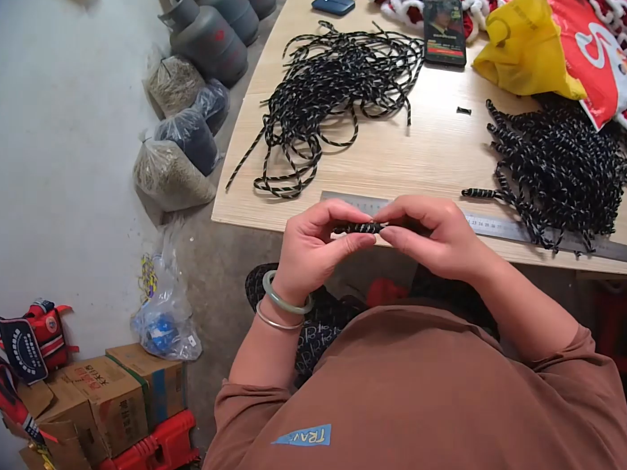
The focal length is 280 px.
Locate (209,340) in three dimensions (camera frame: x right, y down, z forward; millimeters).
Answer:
(-531, 532, 1252)

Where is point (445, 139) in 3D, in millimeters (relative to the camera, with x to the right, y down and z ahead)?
(202, -149, 372)

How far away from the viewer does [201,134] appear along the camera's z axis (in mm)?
1201

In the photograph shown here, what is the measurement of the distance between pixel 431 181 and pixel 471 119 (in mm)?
136

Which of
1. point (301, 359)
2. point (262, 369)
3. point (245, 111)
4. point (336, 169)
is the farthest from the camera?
point (301, 359)

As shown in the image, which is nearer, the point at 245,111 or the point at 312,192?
the point at 312,192

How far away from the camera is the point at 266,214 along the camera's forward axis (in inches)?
17.25

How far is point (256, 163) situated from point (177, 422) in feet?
4.770

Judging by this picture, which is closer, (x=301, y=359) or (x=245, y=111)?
(x=245, y=111)

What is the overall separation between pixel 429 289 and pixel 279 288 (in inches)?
14.46

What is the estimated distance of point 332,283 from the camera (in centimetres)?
112.4

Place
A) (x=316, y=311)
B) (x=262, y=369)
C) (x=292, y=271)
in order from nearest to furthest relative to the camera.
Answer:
(x=292, y=271) < (x=262, y=369) < (x=316, y=311)

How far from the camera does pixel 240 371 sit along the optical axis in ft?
1.148

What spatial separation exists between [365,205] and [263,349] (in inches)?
9.66

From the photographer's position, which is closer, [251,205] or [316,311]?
[251,205]

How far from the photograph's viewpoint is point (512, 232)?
32.0 centimetres

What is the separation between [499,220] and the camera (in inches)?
12.98

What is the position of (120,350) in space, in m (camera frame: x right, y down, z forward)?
(-1.033, 0.605, 1.093)

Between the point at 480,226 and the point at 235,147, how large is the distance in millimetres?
428

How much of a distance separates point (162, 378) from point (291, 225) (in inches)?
51.05

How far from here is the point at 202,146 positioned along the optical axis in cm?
120.6

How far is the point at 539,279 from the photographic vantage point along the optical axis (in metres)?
0.863

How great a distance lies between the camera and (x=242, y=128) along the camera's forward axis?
47.5 cm
